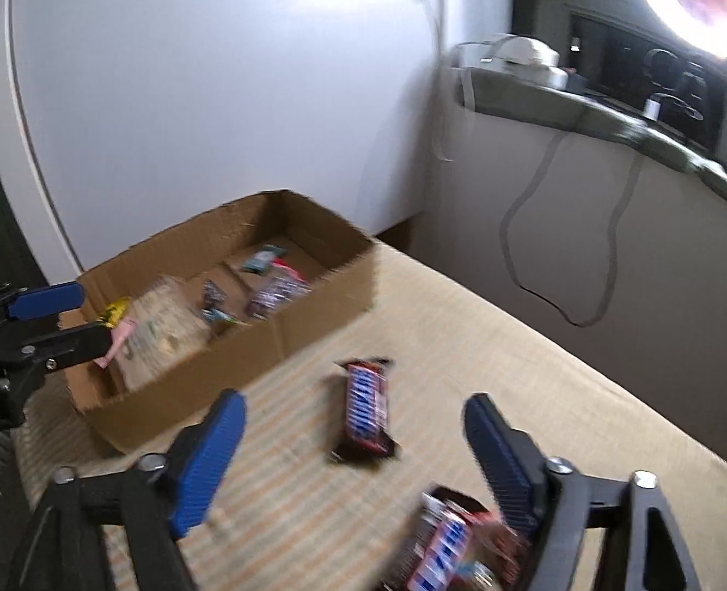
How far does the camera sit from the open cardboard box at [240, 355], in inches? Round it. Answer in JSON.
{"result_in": 8}

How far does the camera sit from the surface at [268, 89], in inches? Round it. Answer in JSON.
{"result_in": 13}

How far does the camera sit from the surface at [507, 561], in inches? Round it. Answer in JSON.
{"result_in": 5}

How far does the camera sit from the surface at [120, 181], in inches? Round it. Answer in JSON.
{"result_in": 10}

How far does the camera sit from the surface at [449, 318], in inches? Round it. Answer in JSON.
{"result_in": 11}

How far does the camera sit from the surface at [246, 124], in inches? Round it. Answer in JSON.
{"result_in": 13}

